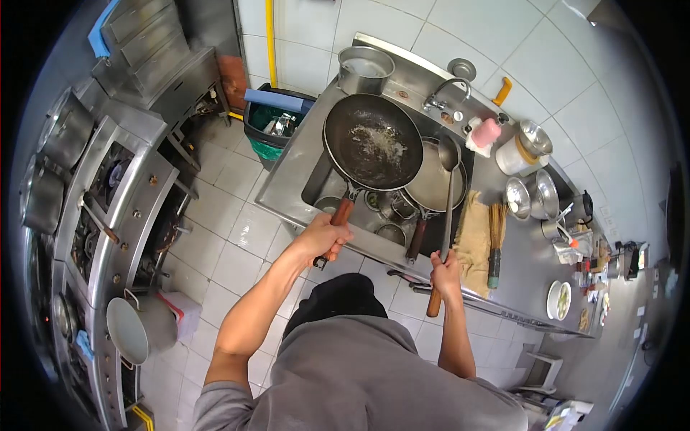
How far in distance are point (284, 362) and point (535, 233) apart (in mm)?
1109

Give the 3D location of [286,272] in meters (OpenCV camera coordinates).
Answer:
(-0.102, 0.092, 0.352)

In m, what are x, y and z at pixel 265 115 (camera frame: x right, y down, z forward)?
(-0.474, -0.589, 1.115)

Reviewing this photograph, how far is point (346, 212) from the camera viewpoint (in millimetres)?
421

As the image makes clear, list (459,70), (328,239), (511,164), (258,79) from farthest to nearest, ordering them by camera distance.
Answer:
(258,79), (511,164), (459,70), (328,239)

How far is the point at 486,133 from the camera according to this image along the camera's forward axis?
0.691 m

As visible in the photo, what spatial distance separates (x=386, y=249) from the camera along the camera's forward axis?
23.60 inches

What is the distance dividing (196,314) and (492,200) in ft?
5.503

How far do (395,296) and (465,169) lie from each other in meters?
1.015

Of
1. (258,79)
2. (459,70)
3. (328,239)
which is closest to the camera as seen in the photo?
(328,239)

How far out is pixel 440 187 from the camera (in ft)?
2.525

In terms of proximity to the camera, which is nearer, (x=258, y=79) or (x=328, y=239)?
(x=328, y=239)

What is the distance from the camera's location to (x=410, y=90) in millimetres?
756

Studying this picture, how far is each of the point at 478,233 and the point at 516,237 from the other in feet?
1.142

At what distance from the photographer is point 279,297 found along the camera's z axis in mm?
349

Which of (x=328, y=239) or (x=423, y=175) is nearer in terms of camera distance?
(x=328, y=239)

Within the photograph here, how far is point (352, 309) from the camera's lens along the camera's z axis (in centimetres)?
51.4

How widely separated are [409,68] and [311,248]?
0.764 m

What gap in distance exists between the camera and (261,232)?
1.361m

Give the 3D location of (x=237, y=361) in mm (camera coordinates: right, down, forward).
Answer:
(-190, 249, 285)

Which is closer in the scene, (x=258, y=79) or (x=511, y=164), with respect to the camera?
(x=511, y=164)

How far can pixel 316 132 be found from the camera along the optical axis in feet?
2.072

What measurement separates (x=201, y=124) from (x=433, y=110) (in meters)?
1.729
